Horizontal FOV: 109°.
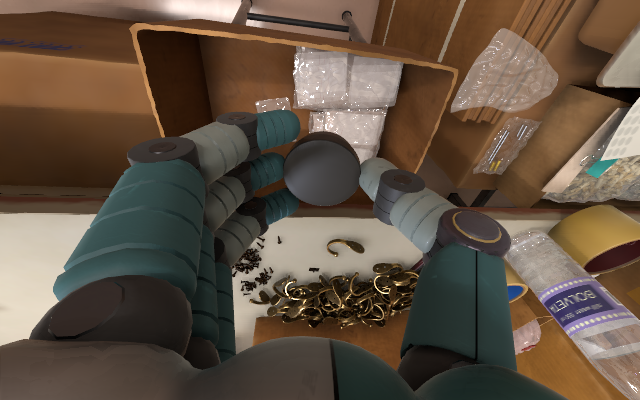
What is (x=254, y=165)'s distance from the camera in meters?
0.178

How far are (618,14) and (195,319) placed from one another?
0.477 metres

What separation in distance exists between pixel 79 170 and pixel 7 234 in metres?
0.296

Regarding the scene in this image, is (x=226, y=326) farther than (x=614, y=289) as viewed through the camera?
No

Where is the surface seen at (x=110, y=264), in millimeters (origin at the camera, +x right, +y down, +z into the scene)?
(-51, 16, 56)

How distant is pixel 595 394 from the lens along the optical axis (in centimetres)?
38.0

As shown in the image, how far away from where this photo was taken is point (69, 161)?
1.523 feet

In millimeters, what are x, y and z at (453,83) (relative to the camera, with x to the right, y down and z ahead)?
(163, -143, 281)

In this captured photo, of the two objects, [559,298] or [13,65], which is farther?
[13,65]

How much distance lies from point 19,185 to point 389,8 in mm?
993

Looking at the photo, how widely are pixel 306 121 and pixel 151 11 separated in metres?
0.696

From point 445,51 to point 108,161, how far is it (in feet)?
2.250

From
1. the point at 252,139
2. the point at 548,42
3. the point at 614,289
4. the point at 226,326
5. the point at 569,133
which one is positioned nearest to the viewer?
the point at 226,326

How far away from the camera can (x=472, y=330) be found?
0.262ft

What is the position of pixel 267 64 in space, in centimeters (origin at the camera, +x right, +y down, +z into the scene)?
(-8.4, -21.6, 36.7)

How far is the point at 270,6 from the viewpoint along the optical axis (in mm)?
714

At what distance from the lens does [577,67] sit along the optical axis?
324 millimetres

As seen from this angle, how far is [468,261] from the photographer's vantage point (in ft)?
0.341

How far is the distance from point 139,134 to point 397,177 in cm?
50.0

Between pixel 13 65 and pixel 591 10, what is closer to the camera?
pixel 591 10

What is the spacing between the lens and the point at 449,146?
1.584 feet

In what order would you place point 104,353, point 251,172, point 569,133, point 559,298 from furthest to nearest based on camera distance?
point 569,133
point 559,298
point 251,172
point 104,353

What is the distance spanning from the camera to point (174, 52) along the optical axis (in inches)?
11.33
